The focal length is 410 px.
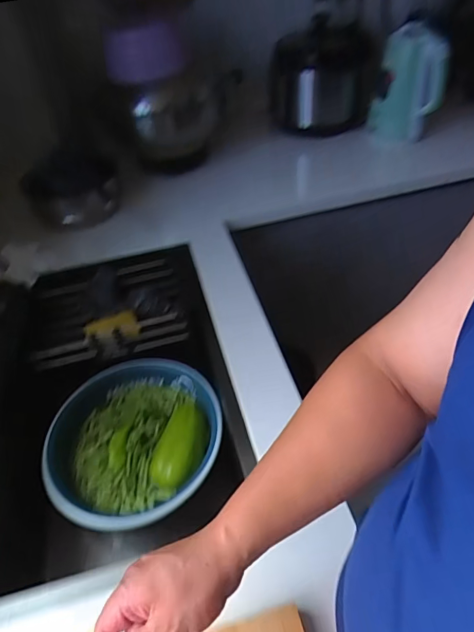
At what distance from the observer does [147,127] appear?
1.03m

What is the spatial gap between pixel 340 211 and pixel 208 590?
0.98 meters

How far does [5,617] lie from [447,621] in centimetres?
49.5

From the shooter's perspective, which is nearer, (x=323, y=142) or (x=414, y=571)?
(x=414, y=571)

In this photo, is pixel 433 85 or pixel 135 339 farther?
pixel 433 85

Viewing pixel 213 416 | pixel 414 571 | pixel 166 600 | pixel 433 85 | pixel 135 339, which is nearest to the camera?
pixel 414 571

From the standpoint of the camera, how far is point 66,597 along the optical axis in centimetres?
48.1

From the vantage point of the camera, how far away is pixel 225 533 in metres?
0.34

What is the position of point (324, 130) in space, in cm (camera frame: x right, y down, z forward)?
(29.2, -61.8, 137.7)

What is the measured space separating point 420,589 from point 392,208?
108.4cm

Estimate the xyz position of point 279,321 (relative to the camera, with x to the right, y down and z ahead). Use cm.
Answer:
(13.4, 1.9, 130.1)

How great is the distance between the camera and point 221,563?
1.066 feet

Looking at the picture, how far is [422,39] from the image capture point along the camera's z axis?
1.07 metres

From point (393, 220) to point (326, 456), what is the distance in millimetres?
974

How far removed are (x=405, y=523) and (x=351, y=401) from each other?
0.12 metres

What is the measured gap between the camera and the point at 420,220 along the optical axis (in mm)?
1180

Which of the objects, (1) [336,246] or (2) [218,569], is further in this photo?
(1) [336,246]

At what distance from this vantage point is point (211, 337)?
885 mm

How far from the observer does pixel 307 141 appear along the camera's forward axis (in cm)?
134.3

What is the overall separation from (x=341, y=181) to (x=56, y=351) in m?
1.06

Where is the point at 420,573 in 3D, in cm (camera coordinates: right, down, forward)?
(10.0, 14.0, 22.4)

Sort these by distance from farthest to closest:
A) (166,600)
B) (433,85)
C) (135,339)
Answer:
(433,85), (135,339), (166,600)

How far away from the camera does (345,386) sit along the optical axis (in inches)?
13.99
